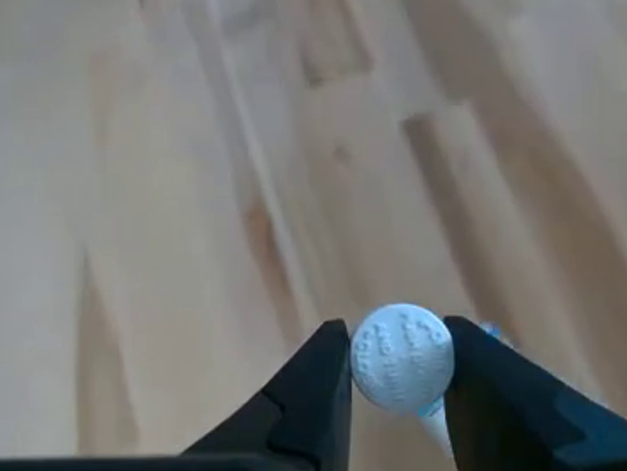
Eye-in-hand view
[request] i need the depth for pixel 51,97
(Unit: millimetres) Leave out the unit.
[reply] 358
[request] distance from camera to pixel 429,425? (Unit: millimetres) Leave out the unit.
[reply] 264
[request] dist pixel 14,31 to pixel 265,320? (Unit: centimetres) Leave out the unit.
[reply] 26.7
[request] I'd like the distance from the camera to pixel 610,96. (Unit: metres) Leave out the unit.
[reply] 0.319
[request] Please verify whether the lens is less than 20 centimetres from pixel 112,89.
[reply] no
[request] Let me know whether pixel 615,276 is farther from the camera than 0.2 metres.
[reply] yes
